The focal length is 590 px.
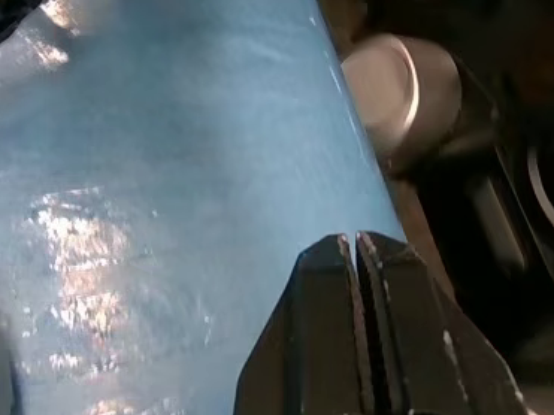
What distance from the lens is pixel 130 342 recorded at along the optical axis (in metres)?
0.191

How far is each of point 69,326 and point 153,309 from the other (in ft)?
0.087

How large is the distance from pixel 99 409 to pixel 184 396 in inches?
1.00

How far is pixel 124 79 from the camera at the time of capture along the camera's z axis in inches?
9.06

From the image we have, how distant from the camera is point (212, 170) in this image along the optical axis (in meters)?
0.220

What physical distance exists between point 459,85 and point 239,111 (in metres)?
0.211

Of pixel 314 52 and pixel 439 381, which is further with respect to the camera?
pixel 314 52

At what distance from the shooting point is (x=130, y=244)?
20.5cm

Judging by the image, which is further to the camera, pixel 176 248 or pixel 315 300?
pixel 176 248

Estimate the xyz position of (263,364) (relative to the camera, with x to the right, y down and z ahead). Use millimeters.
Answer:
(-2, 19, 72)

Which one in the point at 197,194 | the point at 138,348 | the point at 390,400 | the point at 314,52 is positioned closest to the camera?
the point at 390,400

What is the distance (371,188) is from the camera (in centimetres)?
22.8

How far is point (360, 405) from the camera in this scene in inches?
2.51

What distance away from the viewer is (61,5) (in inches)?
9.43

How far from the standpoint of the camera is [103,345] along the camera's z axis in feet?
0.624

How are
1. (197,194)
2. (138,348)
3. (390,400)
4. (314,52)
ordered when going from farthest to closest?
(314,52) > (197,194) > (138,348) > (390,400)

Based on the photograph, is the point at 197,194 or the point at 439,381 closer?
the point at 439,381

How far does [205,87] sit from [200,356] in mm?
104

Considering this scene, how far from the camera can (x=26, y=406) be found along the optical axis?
18.2cm

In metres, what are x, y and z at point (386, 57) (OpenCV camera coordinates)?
(0.072, -0.099, 0.382)

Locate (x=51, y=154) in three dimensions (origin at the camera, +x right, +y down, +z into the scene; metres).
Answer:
(-0.081, -0.019, 0.214)

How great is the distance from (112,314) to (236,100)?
0.309 ft

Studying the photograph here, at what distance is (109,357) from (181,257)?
0.129 ft
